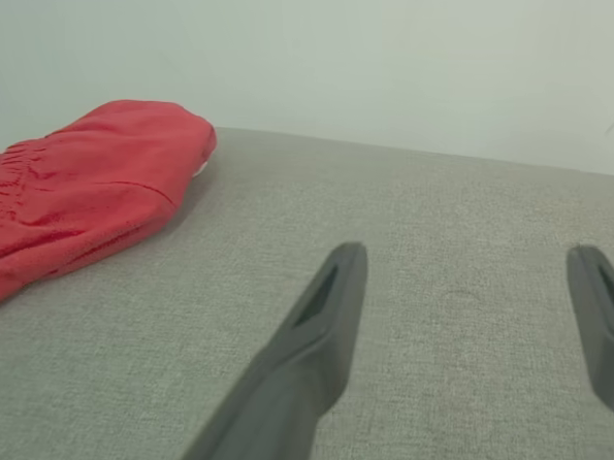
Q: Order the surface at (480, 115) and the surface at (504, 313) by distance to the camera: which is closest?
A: surface at (504, 313)
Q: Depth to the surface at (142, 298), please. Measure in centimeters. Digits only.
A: 29.9
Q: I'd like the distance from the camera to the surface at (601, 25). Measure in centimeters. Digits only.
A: 53.6
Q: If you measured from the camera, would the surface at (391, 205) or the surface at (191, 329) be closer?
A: surface at (191, 329)
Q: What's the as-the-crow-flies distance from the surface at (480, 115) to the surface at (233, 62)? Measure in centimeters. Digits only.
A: 32.0
